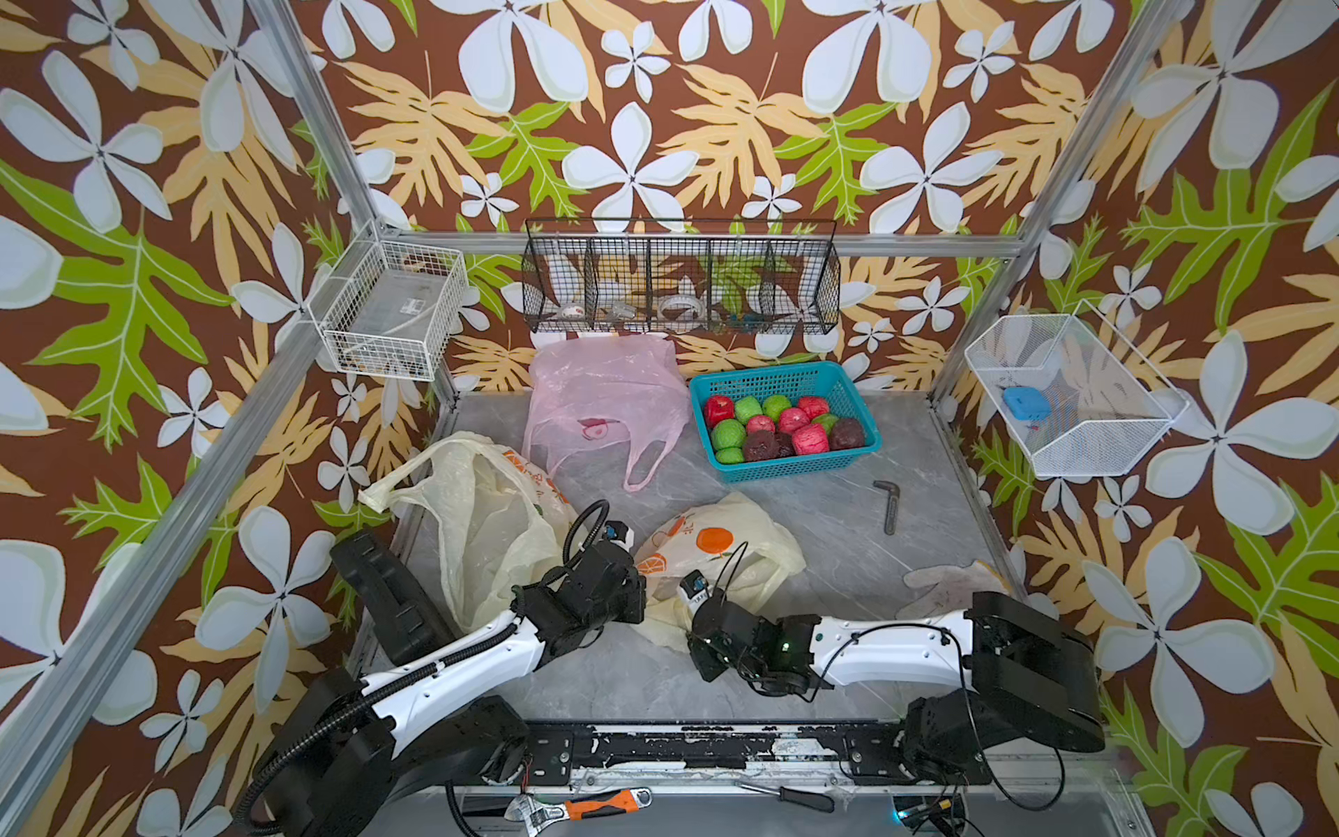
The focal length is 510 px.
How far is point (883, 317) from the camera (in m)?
1.105
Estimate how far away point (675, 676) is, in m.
0.833
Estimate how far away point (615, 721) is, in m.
0.807
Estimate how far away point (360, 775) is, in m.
0.398
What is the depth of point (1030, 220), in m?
0.922
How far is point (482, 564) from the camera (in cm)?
93.5
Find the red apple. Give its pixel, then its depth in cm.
(717, 407), 111.2 cm
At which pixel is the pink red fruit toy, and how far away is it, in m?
(759, 422), 1.089 m
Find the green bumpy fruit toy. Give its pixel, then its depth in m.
(747, 408), 1.119 m
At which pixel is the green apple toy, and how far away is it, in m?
(774, 405), 1.133 m
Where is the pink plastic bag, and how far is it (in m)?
(641, 383), 1.096 m
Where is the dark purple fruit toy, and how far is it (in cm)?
(762, 444), 99.3 cm
